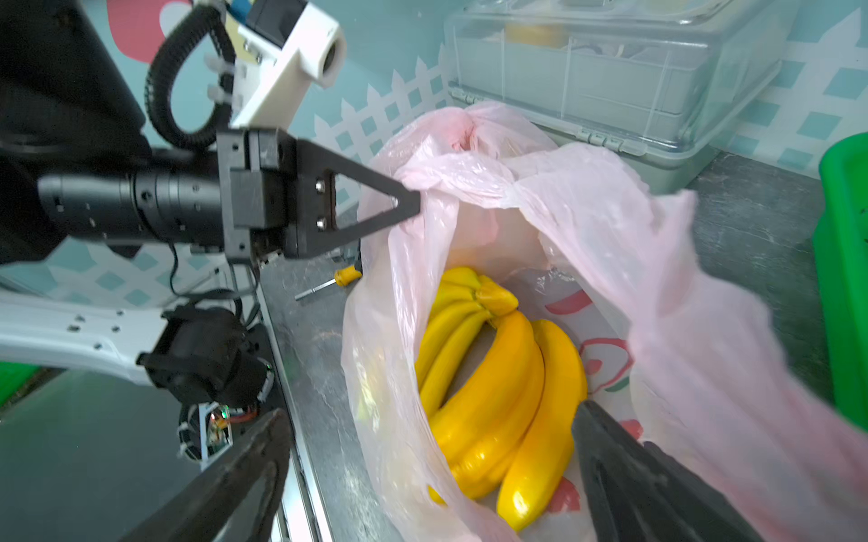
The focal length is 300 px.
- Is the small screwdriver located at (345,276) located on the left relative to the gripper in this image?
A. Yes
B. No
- A
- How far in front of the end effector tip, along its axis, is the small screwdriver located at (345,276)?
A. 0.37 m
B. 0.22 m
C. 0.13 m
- A
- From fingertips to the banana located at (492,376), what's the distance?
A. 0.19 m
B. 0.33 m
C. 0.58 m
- A
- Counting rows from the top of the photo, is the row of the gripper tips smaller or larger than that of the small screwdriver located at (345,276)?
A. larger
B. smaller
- A
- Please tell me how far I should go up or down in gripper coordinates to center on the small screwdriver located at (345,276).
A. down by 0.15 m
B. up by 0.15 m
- A
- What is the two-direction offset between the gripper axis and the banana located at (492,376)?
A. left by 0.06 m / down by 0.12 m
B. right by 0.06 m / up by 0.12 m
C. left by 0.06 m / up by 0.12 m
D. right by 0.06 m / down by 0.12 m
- D
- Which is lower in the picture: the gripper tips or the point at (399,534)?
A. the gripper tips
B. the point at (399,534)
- B
